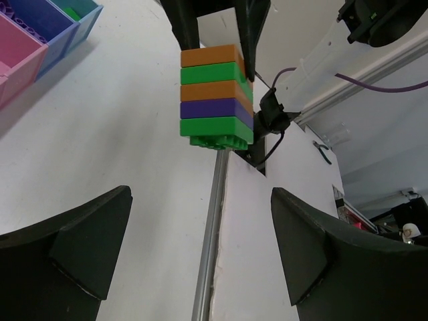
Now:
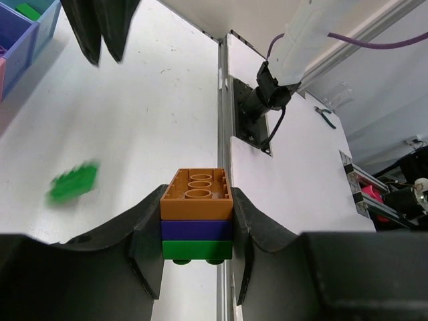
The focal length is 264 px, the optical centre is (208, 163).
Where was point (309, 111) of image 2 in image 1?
[308, 144]
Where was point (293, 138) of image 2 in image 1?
[289, 164]
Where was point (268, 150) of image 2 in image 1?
[263, 170]
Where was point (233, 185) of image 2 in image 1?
[225, 195]
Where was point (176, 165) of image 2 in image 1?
[176, 167]
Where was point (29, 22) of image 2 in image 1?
[71, 21]
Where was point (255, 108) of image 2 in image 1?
[256, 130]
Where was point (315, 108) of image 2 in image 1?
[314, 142]
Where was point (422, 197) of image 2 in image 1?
[409, 242]
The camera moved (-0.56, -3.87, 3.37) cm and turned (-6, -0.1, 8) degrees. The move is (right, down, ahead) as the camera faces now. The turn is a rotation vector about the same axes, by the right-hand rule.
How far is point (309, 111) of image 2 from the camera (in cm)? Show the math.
In image 1: (308, 144)
Lens distortion: small
Without the rotation = (308, 144) rotated by (6, 0.1, -8) degrees = (305, 102)
Disparity in y = 102 - 111 = -9 px, too small to triangulate
Depth by eye ~ 91.9 cm
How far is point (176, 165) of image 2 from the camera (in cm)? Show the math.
In image 1: (176, 167)
Lens distortion: small
Without the rotation = (176, 167) rotated by (6, 0.1, -8) degrees = (175, 144)
Disparity in y = 144 - 165 = -21 px
Pixels from centre = 144 - 163 = -19 px
Depth = (focal length * move down - pixels from centre * move ahead) / disparity = (264 * (-3.87) - (-19) * 3.37) / (-21) = (-1021.68 - (-64.03)) / (-21) = -957.65 / (-21) = 45.6 cm
